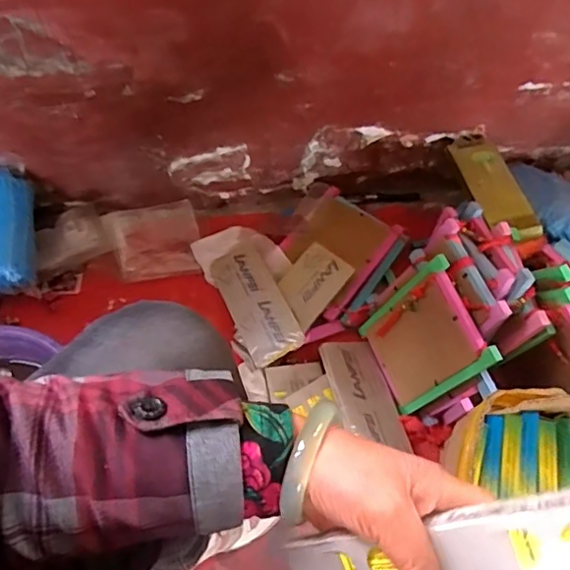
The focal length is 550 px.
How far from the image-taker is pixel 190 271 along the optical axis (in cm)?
96.3

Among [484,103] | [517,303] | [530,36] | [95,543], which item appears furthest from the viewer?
[484,103]

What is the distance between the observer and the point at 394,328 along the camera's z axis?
801 millimetres

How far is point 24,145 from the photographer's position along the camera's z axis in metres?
0.877

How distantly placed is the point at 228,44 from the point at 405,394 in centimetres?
54.2

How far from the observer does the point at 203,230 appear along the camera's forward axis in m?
0.963

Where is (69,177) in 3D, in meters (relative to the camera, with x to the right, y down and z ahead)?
(-0.371, -0.185, 0.943)

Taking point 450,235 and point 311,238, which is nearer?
point 450,235

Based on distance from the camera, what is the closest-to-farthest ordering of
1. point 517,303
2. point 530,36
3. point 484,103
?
point 517,303, point 530,36, point 484,103

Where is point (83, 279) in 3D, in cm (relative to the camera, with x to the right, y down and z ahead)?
(-35.6, -1.0, 96.9)

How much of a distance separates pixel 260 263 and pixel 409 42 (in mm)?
397

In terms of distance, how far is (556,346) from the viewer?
0.683m

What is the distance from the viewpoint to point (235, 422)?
31.7cm

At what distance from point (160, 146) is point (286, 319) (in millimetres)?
349

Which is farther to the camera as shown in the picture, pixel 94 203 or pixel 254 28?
pixel 94 203

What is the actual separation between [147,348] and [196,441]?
103mm

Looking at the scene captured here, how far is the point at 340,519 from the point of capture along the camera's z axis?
0.295m

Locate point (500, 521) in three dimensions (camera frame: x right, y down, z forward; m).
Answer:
(0.109, 0.120, 0.278)

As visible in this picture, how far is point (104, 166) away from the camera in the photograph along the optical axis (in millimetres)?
928

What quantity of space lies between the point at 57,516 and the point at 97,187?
0.760m

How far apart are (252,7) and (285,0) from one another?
0.042m

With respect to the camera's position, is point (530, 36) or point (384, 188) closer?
point (530, 36)

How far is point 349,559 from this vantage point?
1.047ft
